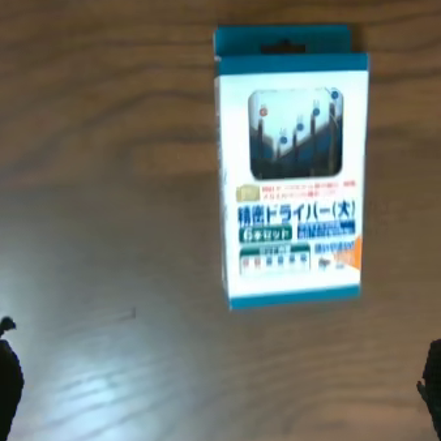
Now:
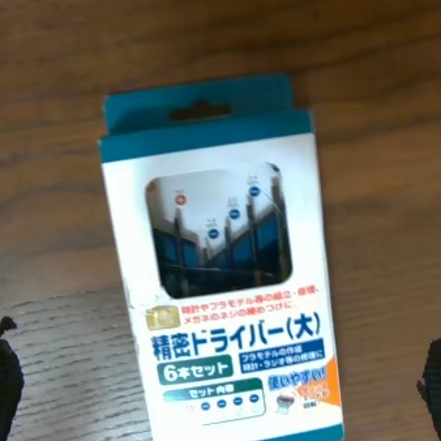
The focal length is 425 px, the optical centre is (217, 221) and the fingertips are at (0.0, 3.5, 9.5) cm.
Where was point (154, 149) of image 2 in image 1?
[256, 69]
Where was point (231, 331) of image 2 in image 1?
[294, 207]
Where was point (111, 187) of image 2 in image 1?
[223, 94]
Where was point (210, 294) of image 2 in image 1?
[283, 179]
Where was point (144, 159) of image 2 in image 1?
[248, 76]
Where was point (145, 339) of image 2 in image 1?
[233, 208]
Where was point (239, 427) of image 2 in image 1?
[290, 278]
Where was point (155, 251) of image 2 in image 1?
[249, 143]
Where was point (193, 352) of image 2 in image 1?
[266, 220]
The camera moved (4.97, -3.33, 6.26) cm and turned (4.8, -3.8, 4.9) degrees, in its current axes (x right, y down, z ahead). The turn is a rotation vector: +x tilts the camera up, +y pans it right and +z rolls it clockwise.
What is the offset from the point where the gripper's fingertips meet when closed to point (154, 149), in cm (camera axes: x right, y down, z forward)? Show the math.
Match in image 1: (256, 69)
Lens distortion: small
Without the rotation = (256, 69) rotated by (-4.8, 3.8, -4.9) degrees = (272, 103)
Parallax in x = 272 − 154 = 118 px
Pixels from centre = 272 − 217 = 55 px
Depth = (focal length × move right − pixels from centre × move ahead) / parallax = (425 × 4.97 − 55 × 6.26) / 118 = (2112.25 − 344.3) / 118 = 1767.95 / 118 = 15.0 cm
Right of the camera = (x − centre x) × depth / focal length = (154 − 217) × 15.0 / 425 = -2.2 cm
Down from the camera = (y − centre y) × depth / focal length = (149 − 221) × 15.0 / 425 = -2.5 cm
Offset = (right, down, depth) − fingertips = (-2.2, -2.5, 15.0) − (0.0, 3.5, 9.5) = (-2.2, -6.0, 5.5) cm
Between the fingers? no
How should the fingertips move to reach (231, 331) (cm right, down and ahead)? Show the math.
Match in image 1: (294, 207)
Lens distortion: small
Without the rotation = (294, 207) rotated by (-4.8, 3.8, -4.9) degrees = (324, 235)
Parallax in y = 235 − 331 = -96 px
Pixels from centre = 235 − 221 = 14 px
Depth = (focal length × move down − pixels from centre × move ahead) / parallax = (425 × (-3.33) − 14 × 6.26) / (-96) = (-1415.25 − 87.64) / (-96) = -1502.89 / (-96) = 15.7 cm
Right of the camera = (x − centre x) × depth / focal length = (231 − 217) × 15.7 / 425 = 0.5 cm
Down from the camera = (y − centre y) × depth / focal length = (331 − 221) × 15.7 / 425 = 4.1 cm
Offset = (right, down, depth) − fingertips = (0.5, 4.1, 15.7) − (0.0, 3.5, 9.5) = (0.5, 0.6, 6.2) cm
Between the fingers? no
